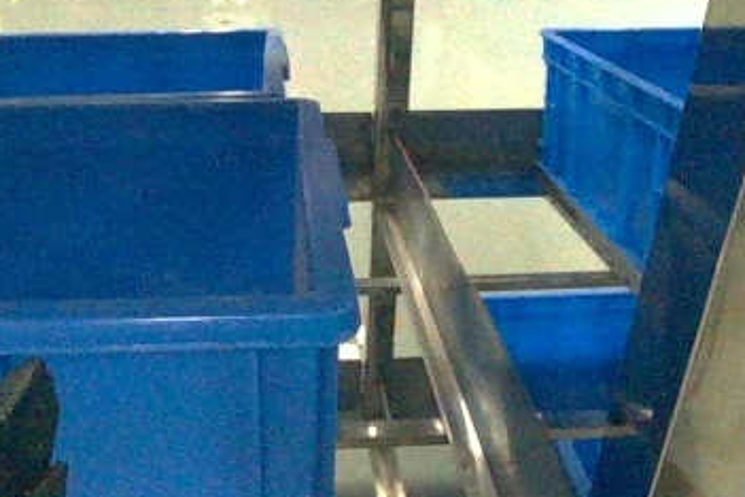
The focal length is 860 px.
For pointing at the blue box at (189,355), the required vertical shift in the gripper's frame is down.
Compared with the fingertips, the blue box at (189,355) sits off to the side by 2.6 inches left.
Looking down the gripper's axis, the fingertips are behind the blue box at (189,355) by 7.2 inches.
